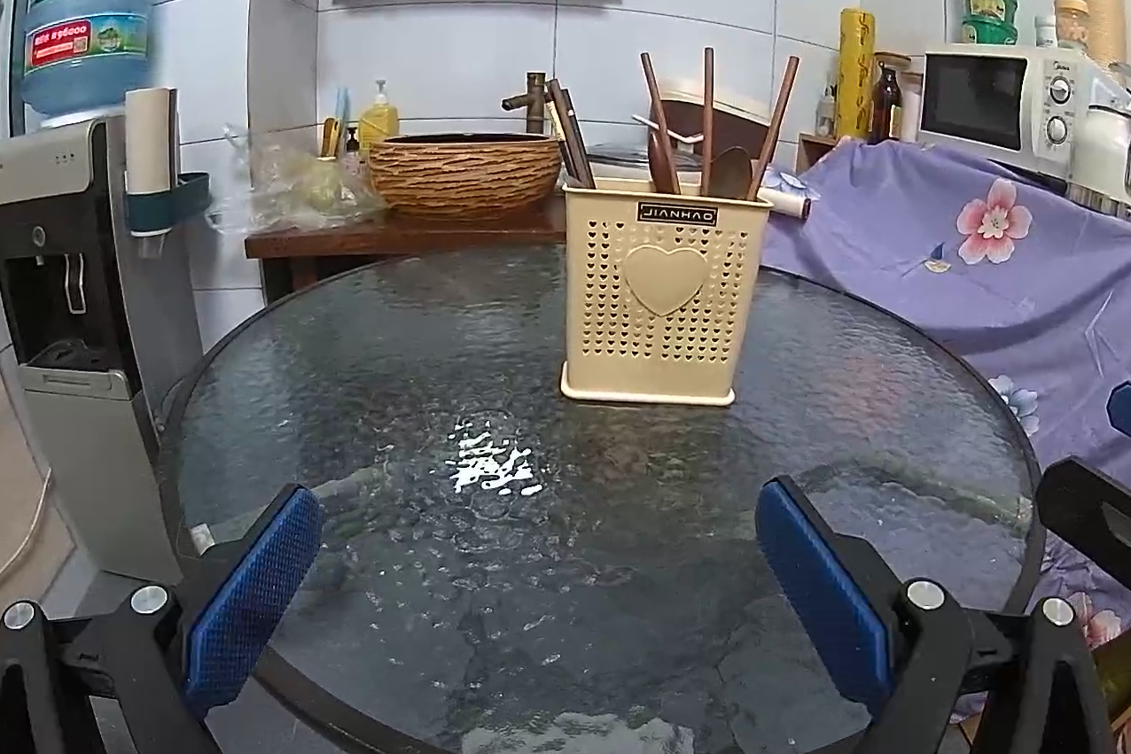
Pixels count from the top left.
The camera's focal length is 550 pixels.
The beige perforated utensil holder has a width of 13.0 cm.
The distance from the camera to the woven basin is 89.7 cm.
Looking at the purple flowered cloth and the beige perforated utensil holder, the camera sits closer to the beige perforated utensil holder.
